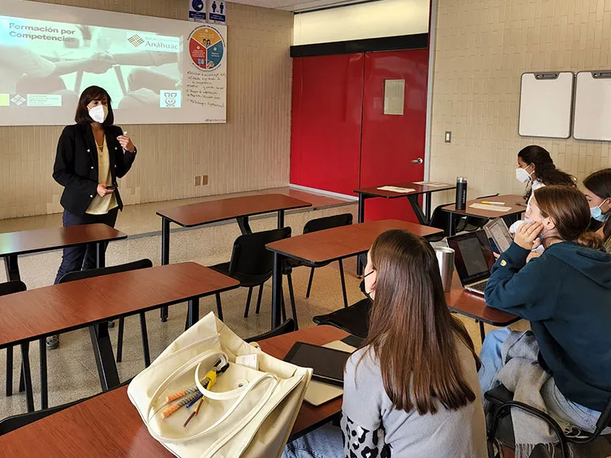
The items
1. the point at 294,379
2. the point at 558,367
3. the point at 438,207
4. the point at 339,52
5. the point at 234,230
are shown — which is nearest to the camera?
the point at 294,379

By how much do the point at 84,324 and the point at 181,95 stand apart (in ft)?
17.7

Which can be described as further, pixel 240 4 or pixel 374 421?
pixel 240 4

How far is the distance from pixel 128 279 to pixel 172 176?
15.4 feet

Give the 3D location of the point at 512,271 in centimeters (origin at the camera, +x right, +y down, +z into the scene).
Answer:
(78, 16, 236)

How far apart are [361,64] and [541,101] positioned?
2406 mm

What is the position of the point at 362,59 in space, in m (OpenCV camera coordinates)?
(0.67, -1.98, 7.26)

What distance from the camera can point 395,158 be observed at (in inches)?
277

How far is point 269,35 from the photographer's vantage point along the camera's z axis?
25.8ft

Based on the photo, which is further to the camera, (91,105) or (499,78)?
(499,78)

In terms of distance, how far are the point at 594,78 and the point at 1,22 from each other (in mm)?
5297

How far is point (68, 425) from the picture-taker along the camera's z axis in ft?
4.83

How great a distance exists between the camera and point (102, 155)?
3.98 m

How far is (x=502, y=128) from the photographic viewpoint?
5.85 metres

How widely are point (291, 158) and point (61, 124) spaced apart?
3160 millimetres

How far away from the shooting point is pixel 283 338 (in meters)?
2.03

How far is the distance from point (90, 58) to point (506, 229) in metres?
4.91

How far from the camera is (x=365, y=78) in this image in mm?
7273

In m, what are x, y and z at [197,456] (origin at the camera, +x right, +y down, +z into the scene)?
(-0.22, 0.47, 1.28)

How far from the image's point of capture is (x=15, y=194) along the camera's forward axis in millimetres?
6106

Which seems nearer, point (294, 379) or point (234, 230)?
point (294, 379)

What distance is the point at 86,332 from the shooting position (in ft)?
12.9

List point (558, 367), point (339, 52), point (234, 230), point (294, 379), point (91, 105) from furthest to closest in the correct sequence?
point (339, 52)
point (234, 230)
point (91, 105)
point (558, 367)
point (294, 379)
